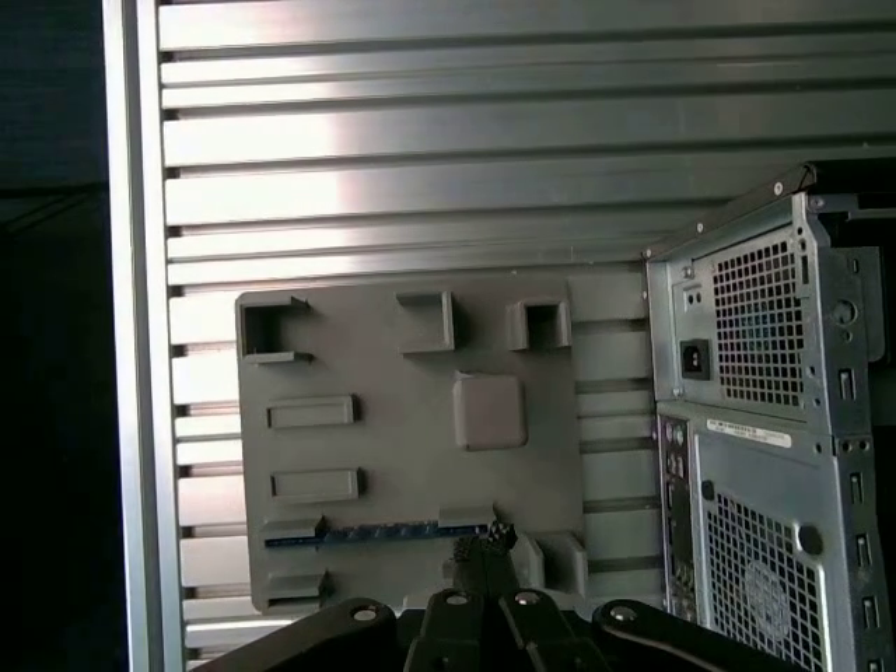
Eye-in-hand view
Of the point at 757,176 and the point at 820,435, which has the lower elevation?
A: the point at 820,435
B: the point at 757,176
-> B: the point at 757,176
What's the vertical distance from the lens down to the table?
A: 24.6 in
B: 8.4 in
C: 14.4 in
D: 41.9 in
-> C: 14.4 in
